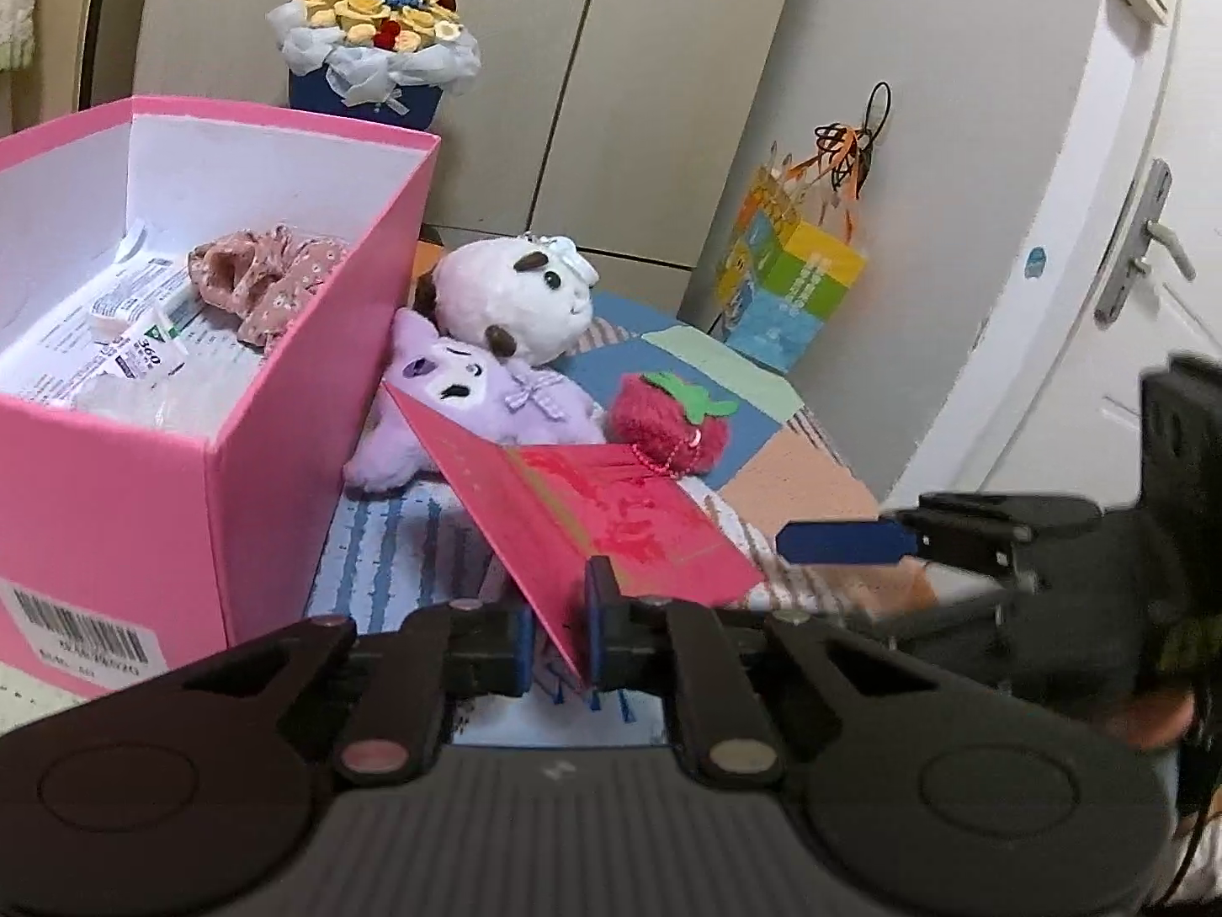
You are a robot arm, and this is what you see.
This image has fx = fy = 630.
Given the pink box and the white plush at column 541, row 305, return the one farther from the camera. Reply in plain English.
Looks like the white plush.

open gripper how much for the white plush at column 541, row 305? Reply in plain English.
I'd say 8.1 cm.

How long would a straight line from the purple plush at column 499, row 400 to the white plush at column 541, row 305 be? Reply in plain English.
I get 6.6 cm.

